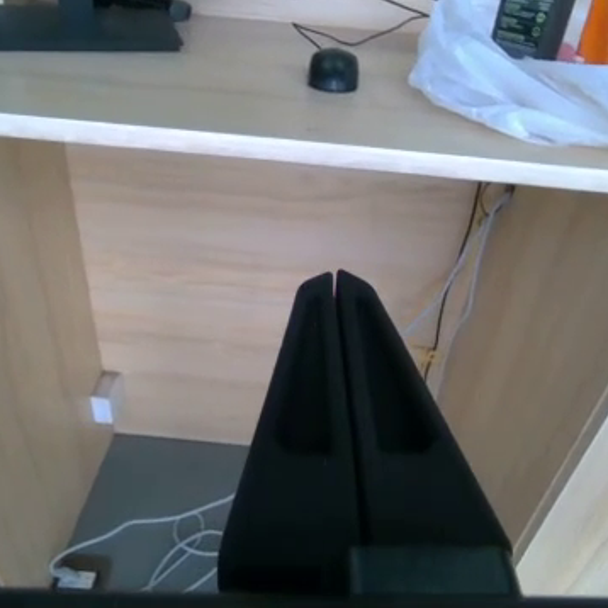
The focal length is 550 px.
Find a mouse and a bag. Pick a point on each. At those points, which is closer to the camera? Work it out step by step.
Mouse: pixel (335, 65), depth ≈ 56.5 cm
Bag: pixel (554, 104), depth ≈ 46.1 cm
Comparison: 46.1 < 56.5
Closer to the camera: bag
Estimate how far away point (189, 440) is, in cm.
135.3
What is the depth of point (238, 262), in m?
1.082
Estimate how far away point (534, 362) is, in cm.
76.5
